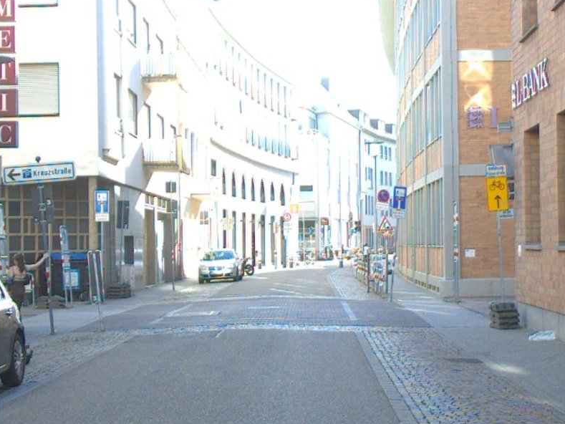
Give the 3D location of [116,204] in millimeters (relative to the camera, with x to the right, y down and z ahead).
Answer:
(-5419, -229, 37796)

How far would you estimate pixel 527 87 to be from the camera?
21.5m

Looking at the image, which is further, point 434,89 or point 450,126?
point 434,89

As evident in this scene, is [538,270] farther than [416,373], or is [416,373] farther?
[538,270]

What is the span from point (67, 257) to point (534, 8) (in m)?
15.2

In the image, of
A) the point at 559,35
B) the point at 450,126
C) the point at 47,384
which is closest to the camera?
the point at 47,384

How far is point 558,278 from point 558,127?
2.38 m

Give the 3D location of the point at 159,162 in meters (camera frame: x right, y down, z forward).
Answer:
(-4.59, -1.75, 43.33)

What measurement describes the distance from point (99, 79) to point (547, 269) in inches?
721

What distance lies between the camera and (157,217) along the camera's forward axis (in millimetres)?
47303

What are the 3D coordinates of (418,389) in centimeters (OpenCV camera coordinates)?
(150, 186, 1268)

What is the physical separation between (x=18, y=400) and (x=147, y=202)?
1283 inches

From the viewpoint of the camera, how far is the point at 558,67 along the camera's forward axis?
62.6 feet

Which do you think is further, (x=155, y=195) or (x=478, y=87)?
(x=155, y=195)

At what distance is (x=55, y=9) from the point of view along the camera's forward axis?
113 ft

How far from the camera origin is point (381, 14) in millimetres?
63822

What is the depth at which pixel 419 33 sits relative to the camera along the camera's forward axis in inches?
1653

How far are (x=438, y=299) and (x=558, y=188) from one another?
13055mm

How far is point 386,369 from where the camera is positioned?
14622mm

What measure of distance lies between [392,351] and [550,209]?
4.31 meters

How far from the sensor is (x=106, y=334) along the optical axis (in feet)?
72.1

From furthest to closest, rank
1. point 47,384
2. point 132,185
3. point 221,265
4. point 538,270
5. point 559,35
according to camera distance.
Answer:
point 221,265 > point 132,185 > point 538,270 > point 559,35 > point 47,384

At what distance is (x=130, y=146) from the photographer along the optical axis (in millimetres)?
40108
